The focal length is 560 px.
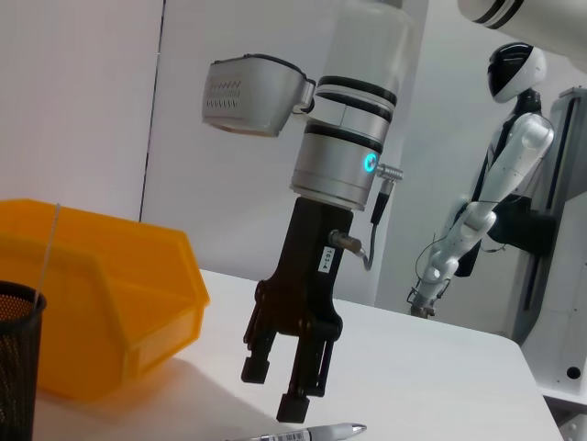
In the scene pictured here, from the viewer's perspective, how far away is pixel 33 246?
1.353 ft

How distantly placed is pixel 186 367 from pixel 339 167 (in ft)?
0.857

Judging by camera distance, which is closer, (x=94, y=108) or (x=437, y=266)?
(x=94, y=108)

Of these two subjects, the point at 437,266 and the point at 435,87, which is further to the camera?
the point at 435,87

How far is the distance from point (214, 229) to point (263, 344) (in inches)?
19.87

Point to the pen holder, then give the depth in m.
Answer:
[15,359], 0.313 m

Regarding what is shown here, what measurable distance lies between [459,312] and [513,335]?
0.590 meters

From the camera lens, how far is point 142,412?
42.8 centimetres

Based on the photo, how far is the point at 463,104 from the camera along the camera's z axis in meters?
2.424

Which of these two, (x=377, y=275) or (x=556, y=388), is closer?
(x=377, y=275)

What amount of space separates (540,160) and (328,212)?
1.761 metres

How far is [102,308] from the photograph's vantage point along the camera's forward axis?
1.319 ft

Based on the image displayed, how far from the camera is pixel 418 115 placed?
244.9 cm

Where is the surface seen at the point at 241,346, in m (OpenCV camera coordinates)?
(-0.048, 0.130, 0.590)

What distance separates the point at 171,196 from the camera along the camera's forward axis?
903 millimetres

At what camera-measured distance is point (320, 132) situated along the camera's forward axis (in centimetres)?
37.2

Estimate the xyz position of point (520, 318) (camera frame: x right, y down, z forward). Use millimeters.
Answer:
(767, 313, 1855)

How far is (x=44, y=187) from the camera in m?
0.673
